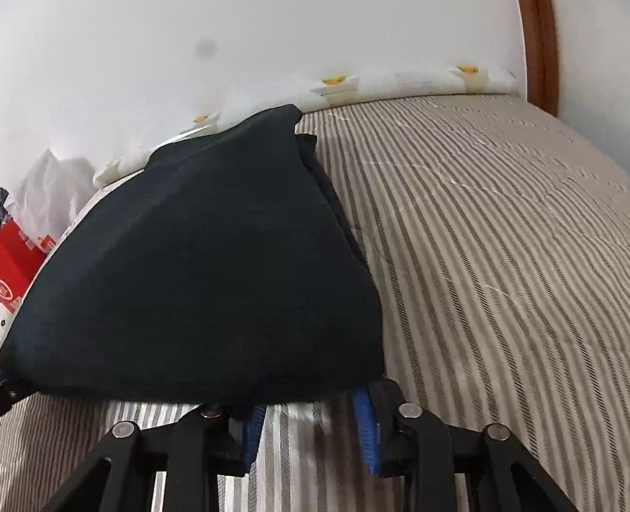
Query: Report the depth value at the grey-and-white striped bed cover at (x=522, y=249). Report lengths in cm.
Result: 14.2 centimetres.
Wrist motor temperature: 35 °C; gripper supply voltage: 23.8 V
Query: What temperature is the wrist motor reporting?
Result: The wrist motor is reporting 35 °C.
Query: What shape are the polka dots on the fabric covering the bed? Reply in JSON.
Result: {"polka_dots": false, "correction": "The fabric covering the bed has stripes, not polka dots."}
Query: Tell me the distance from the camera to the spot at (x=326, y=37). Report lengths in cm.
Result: 39.9 centimetres.
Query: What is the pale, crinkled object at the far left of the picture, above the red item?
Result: A white plastic bag
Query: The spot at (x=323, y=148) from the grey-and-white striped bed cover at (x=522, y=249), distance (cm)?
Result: 23.3 centimetres.
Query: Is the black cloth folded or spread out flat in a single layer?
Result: The black cloth is folded.
